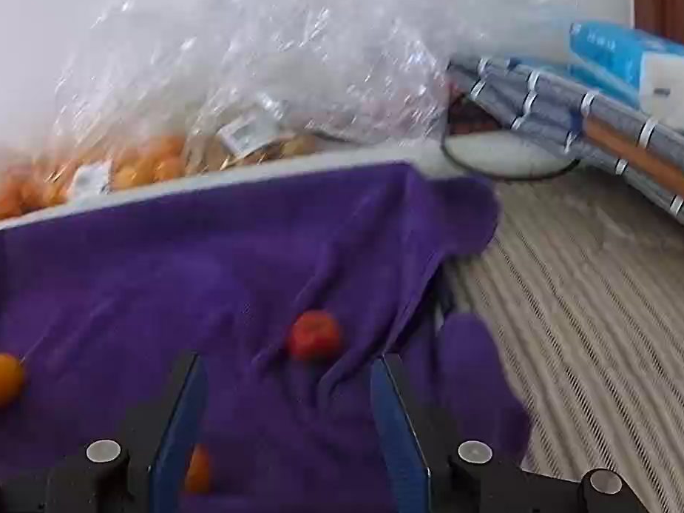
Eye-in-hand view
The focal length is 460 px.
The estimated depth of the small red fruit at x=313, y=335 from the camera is 19.6 cm.
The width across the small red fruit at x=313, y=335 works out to 2.4 cm.
